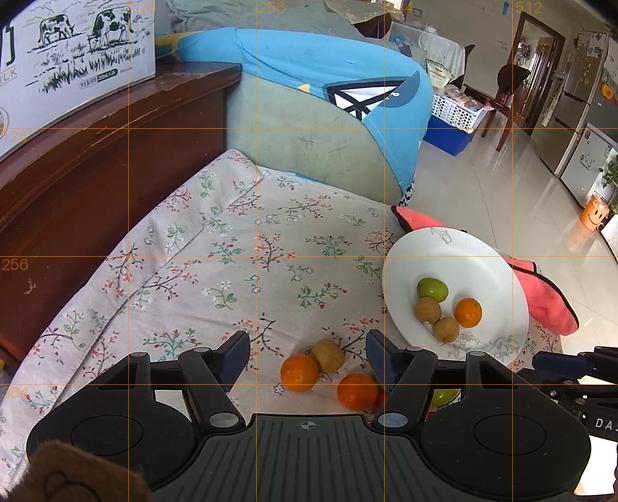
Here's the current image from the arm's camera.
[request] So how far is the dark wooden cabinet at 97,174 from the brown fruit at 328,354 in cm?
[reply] 27.2
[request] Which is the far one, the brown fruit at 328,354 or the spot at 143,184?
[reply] spot at 143,184
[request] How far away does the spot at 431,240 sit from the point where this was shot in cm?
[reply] 35.7
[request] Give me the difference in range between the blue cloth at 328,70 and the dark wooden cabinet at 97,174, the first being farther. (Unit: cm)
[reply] 12.3
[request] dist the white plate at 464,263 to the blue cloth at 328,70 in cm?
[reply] 32.3
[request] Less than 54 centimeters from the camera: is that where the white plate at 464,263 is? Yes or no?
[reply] yes
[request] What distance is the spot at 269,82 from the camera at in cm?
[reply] 36.9
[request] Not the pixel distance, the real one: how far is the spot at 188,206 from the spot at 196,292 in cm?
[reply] 12.2
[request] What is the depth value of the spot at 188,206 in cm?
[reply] 33.7
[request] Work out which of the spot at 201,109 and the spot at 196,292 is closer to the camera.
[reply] spot at 196,292
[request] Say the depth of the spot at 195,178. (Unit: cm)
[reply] 35.6
